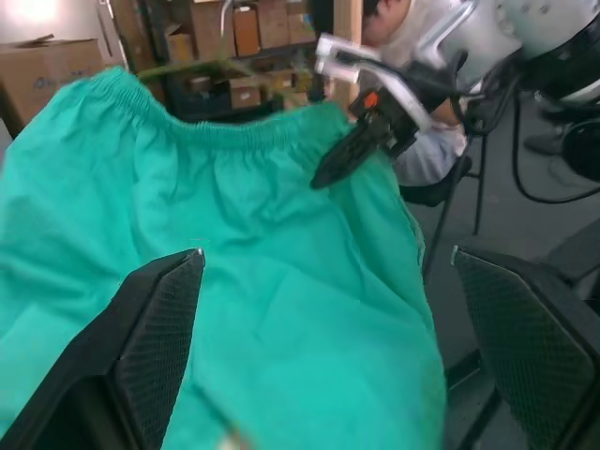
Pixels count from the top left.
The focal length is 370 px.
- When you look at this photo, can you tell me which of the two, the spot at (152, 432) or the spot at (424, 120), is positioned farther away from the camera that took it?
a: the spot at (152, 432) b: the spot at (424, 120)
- b
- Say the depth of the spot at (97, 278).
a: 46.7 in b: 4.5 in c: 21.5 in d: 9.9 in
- d
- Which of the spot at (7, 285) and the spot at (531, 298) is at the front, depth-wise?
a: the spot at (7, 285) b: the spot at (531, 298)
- b
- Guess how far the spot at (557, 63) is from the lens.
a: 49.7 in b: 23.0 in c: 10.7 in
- c
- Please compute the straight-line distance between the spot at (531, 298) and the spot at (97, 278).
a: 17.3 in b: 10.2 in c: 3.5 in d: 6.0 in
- b
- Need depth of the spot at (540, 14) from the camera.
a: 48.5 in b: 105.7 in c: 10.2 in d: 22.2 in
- c
